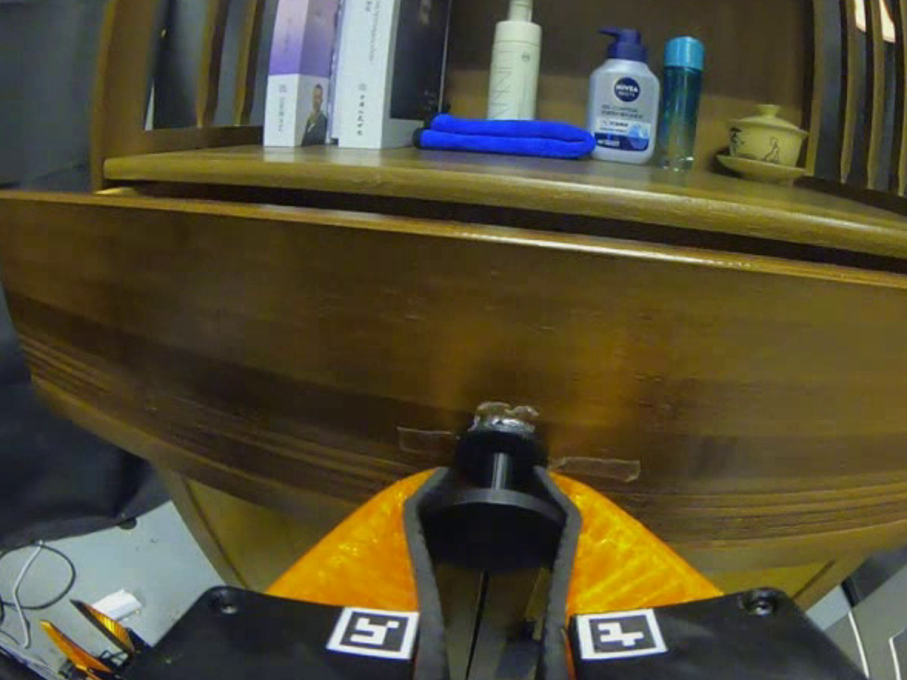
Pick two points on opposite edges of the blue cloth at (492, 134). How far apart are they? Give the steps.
Physical size ~ 14.0 cm
Edges: (422, 130), (593, 142)
Size in the image = sqrt((593 - 422)**2 + (142 - 130)**2) = 171 px
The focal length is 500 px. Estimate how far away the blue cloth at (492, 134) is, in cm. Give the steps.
Distance from the camera = focal length * physical size / size in the image = 500 * 14.0 / 171 = 40.9 cm
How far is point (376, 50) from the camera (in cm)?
33.3
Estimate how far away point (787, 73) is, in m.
0.504
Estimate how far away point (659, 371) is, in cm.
13.6
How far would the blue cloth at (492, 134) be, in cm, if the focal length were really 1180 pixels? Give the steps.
Distance from the camera = focal length * physical size / size in the image = 1180 * 14.0 / 171 = 96.6 cm
